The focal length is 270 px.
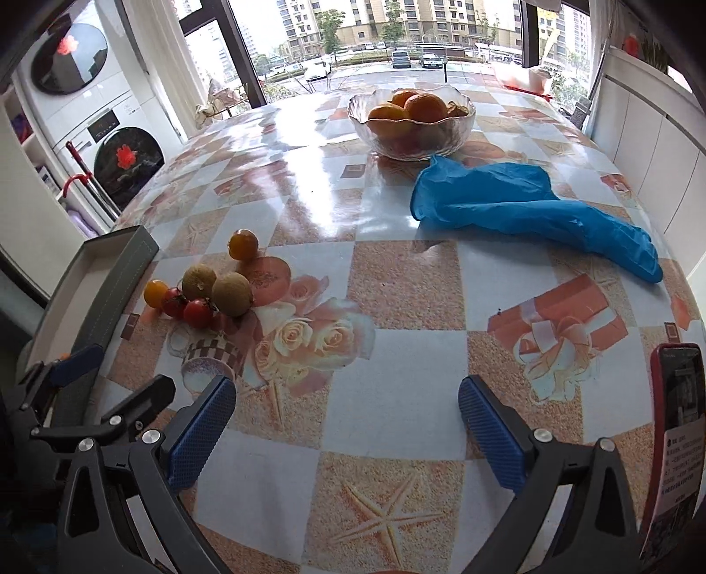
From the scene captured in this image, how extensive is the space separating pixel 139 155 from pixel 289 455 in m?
1.61

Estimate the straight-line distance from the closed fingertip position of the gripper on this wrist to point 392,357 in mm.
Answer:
24

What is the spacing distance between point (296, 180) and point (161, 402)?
215 millimetres

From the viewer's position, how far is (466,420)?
10.4 centimetres

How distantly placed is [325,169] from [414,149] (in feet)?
0.29

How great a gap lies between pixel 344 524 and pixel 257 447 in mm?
57

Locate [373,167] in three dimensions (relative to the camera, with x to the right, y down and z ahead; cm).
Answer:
(2.5, -12.2, 22.4)

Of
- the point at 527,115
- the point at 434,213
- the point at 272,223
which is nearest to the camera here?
the point at 434,213

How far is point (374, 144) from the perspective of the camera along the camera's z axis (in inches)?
8.40

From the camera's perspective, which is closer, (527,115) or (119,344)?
(119,344)

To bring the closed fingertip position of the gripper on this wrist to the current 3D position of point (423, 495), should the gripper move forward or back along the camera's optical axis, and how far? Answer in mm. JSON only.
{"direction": "back", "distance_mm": 38}

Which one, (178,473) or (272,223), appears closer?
(178,473)

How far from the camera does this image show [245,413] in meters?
0.13

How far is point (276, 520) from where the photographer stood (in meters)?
0.09

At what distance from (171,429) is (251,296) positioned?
0.332 ft

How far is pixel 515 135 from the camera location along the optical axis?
0.23 m

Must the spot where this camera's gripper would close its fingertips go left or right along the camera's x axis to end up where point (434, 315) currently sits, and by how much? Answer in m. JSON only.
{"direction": "right", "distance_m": 0.045}

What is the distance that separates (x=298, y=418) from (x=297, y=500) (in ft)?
0.14

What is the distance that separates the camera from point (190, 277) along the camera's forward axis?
160mm

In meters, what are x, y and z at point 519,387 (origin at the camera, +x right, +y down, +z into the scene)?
(0.083, 0.041, 0.106)

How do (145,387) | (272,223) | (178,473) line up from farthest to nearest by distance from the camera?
1. (272,223)
2. (145,387)
3. (178,473)

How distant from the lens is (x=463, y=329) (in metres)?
0.13

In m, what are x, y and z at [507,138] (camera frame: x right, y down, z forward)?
(0.183, -0.185, 0.225)

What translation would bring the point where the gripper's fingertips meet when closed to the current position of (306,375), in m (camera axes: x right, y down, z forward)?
(-0.021, 0.001, 0.004)

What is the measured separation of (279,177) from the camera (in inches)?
9.79

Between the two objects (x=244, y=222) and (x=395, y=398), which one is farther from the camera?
(x=244, y=222)

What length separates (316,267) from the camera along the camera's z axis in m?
0.17
